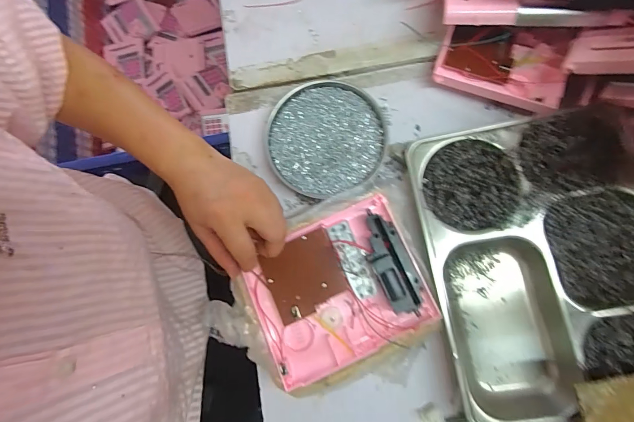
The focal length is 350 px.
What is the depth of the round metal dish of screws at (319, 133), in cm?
39.6
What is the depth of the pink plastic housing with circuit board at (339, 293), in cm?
33.4
